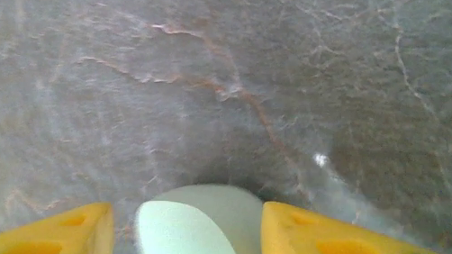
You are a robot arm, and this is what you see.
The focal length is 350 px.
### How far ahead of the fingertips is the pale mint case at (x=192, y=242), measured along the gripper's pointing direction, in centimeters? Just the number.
0.9

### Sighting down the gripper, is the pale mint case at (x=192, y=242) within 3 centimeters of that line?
yes

